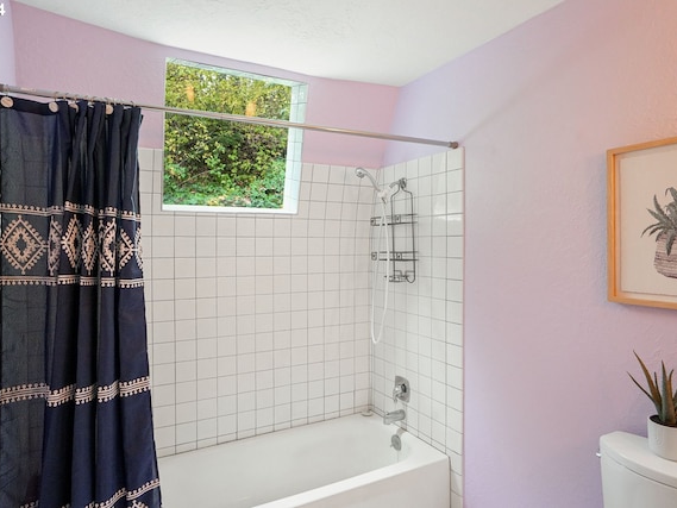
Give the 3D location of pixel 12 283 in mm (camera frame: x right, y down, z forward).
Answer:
(-1076, 98, 1369)

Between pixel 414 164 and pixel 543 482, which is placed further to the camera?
pixel 414 164

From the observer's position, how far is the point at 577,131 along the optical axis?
1.69 m

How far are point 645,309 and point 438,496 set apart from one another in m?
1.45

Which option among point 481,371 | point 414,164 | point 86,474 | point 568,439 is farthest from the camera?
point 414,164

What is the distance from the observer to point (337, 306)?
114 inches

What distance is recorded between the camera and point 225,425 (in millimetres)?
2538

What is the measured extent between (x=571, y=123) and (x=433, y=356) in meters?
1.39

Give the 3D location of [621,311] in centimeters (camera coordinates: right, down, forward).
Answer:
(104, 21, 156)

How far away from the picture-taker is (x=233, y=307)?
8.36ft

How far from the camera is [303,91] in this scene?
2.58 meters

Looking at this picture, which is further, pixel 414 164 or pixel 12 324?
pixel 414 164

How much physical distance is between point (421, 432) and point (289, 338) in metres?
0.99

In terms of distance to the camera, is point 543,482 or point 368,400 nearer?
point 543,482

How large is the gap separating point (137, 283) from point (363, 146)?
1815 mm

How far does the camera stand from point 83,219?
4.71ft

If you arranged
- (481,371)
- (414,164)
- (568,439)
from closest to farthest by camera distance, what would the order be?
1. (568,439)
2. (481,371)
3. (414,164)

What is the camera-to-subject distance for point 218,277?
249 cm

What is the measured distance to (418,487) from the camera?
2.18 m

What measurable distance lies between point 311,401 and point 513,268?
1.60m

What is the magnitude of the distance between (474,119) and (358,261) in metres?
1.22

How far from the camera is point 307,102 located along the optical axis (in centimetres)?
257

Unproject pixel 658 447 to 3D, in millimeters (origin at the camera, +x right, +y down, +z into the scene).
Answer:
(985, 597, 1308)
